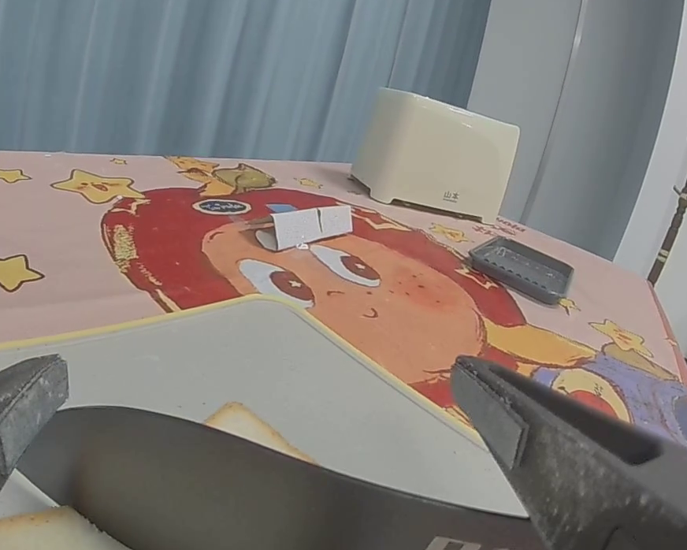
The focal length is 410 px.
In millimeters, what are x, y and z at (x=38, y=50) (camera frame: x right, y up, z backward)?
(-612, 436, -593)

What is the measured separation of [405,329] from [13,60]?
0.860 metres

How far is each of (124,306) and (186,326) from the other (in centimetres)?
3.5

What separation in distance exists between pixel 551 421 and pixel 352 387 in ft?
0.437

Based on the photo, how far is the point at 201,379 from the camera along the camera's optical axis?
0.553 feet

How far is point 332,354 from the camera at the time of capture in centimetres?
21.9

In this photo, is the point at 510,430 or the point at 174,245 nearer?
the point at 510,430

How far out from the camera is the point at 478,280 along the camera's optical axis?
0.406 metres

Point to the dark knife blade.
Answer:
[278, 529]

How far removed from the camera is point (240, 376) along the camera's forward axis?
0.589 ft

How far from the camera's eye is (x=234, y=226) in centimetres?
33.7

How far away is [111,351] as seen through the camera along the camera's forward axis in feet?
0.523

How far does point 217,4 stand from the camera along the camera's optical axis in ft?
2.940

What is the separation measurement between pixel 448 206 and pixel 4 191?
1.855ft

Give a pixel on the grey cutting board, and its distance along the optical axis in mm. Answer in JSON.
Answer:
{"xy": [199, 362], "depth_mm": 178}

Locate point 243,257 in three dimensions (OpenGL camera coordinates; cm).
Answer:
(-7.1, 1.2, -29.2)

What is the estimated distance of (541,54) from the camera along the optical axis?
7.631ft

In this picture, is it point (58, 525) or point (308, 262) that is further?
point (308, 262)

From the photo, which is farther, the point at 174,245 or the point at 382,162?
the point at 382,162
